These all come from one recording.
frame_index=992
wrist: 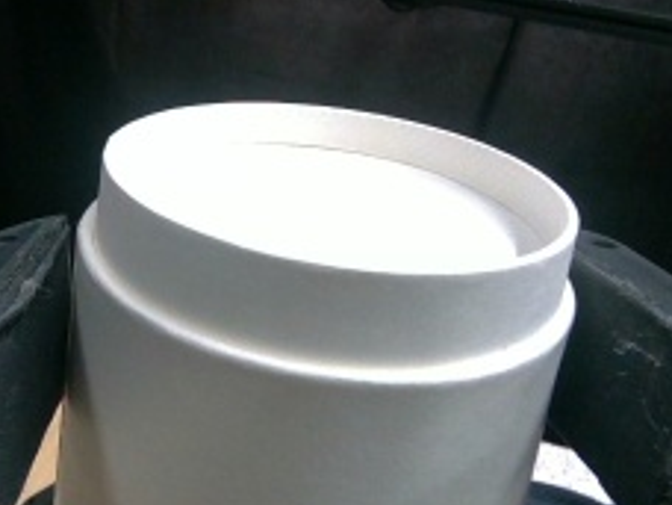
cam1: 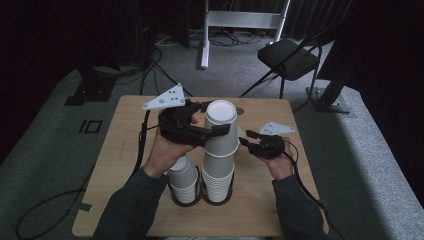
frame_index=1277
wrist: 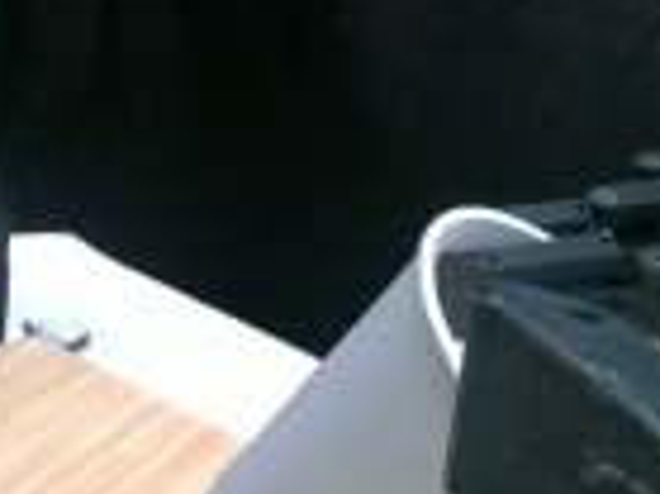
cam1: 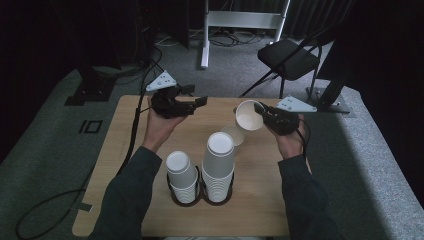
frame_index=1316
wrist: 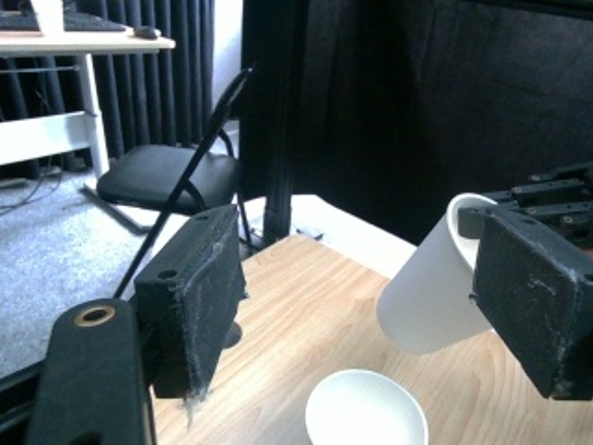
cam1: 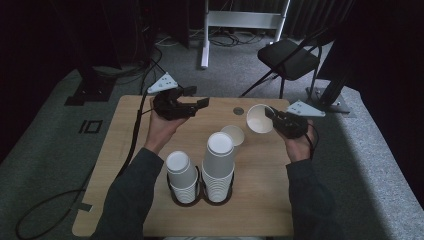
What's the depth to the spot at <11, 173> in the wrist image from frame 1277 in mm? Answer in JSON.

{"estimate_mm": 1535}

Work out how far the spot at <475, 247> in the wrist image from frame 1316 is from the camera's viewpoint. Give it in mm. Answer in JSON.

{"estimate_mm": 284}

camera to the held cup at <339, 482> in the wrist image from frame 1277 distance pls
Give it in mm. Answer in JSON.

{"estimate_mm": 259}

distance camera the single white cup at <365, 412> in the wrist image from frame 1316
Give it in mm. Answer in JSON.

{"estimate_mm": 315}

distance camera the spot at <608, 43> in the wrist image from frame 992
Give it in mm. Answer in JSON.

{"estimate_mm": 1096}

